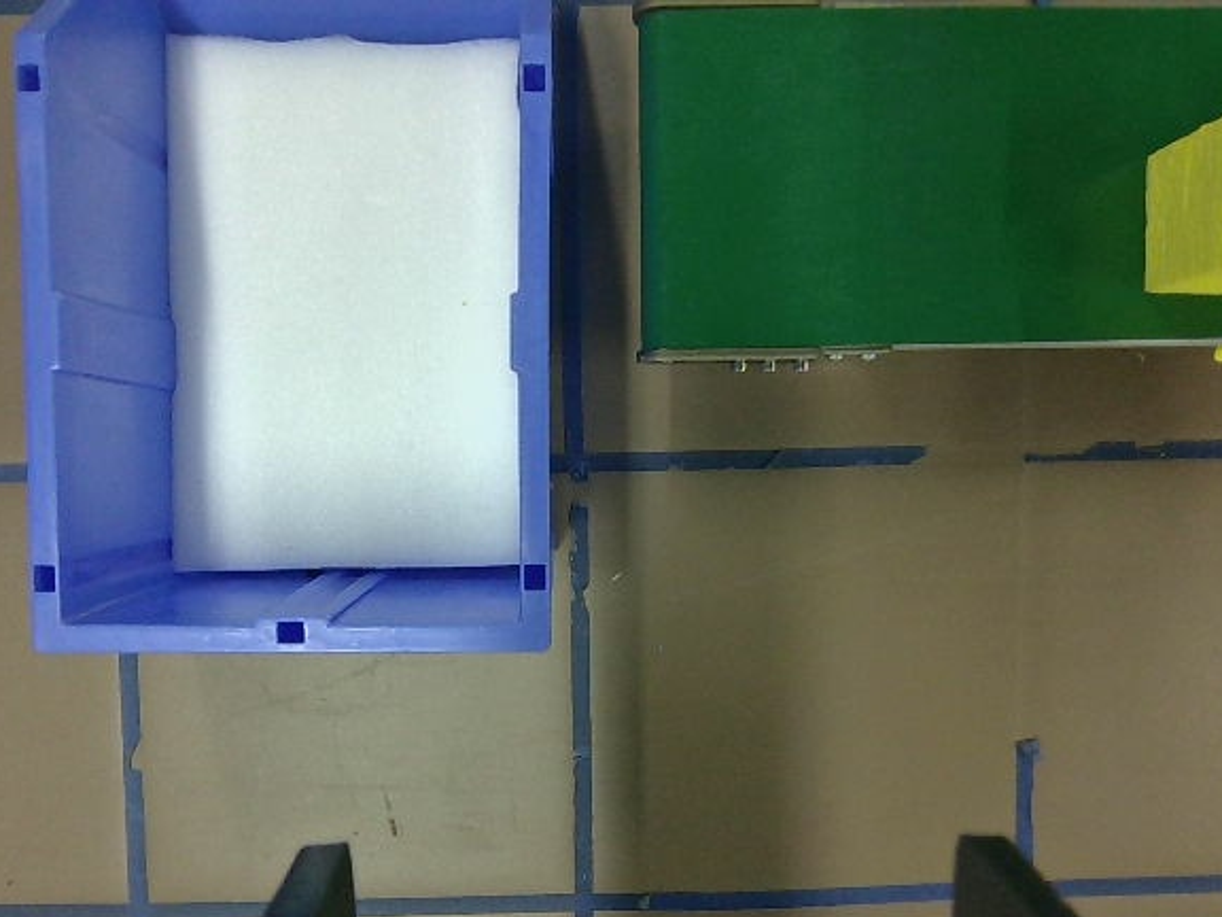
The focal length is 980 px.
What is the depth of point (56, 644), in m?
0.385
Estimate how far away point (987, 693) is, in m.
0.531
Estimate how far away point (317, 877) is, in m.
0.128
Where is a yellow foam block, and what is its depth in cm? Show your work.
Location: (1193, 202)
Endpoints: (1194, 132), (1194, 293)
Span in the image = 293 - 132 = 161 px
True span ~ 6.6 cm
Distance = focal length * true span / span in the image = 980 * 6.6 / 161 = 40.2 cm
